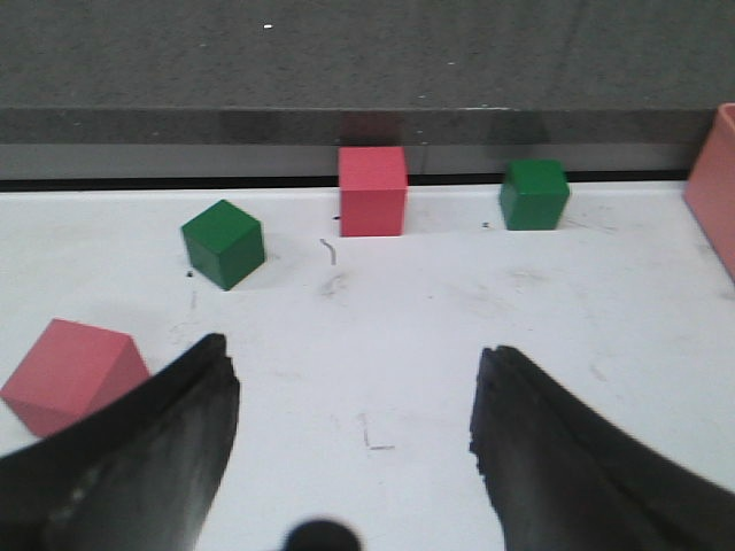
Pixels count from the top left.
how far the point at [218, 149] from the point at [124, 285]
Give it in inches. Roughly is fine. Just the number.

6

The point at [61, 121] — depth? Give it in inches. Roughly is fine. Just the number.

20

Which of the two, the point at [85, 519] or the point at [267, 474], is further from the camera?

point at [267, 474]

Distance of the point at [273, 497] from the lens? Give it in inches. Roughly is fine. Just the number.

15

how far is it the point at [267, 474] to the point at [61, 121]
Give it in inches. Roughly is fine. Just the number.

14

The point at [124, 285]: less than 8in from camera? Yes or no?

No.

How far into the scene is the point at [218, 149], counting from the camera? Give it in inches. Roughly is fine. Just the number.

22

